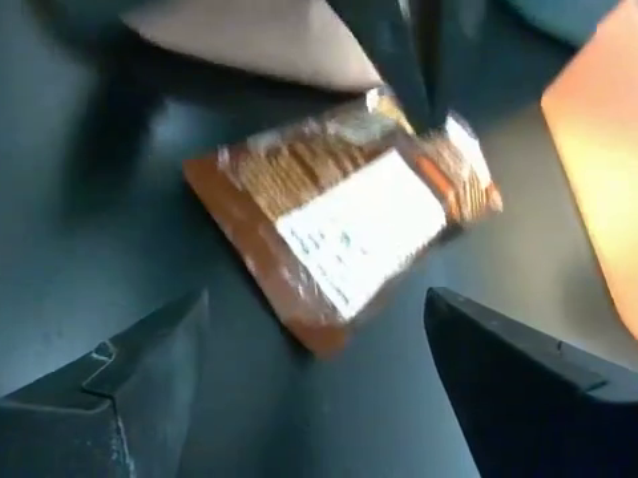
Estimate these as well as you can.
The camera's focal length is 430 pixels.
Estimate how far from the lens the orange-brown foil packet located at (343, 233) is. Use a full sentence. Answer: Seen from the camera, the orange-brown foil packet located at (343, 233) lies at a depth of 15.2 centimeters.
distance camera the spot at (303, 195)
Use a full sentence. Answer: The spot at (303, 195) sits 15.3 centimeters from the camera.
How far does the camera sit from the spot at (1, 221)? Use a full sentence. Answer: The distance between the lens and the spot at (1, 221) is 11.8 centimeters.
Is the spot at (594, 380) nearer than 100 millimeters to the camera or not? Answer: yes
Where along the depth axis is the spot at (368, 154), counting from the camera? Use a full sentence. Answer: The distance from the camera to the spot at (368, 154) is 17.1 centimeters.
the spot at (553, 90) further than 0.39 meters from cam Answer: no
